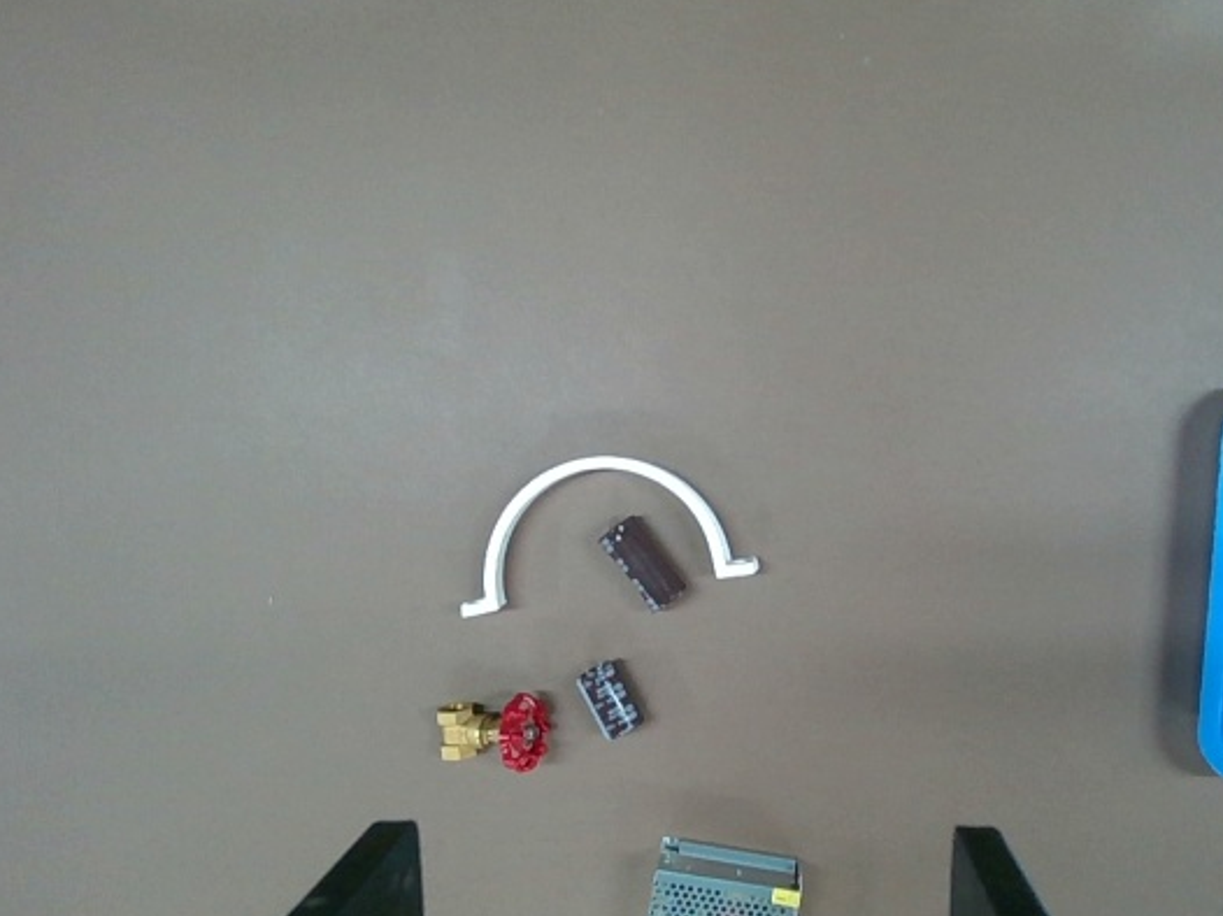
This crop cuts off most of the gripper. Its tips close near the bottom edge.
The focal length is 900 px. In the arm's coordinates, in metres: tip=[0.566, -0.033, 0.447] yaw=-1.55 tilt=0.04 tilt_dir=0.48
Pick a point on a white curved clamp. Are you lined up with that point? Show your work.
White curved clamp: at (726, 566)
Going straight down, the gripper lands at: (739, 589)
Offset right in the image ~ -0.007 m
Offset up in the image ~ 0.019 m
Image right, in the arm's axes = (cos(yaw), sin(yaw)) = (cos(-1.55), sin(-1.55)) = (0.021, -1.000)
Image up, in the arm's axes = (-sin(yaw), cos(yaw)) = (1.000, 0.021)
Move = offset right * image right + offset up * image up = -0.007 * (0.021, -1.000) + 0.019 * (1.000, 0.021) = (0.019, 0.007) m
Target = tip + move = (0.566, -0.033) + (0.019, 0.007) = (0.585, -0.026) m
Distance to move = sqrt(0.019**2 + 0.007**2) = 0.02025 m
Lined up (within 0.02 m)? 0.02025 >= 0.02, so no
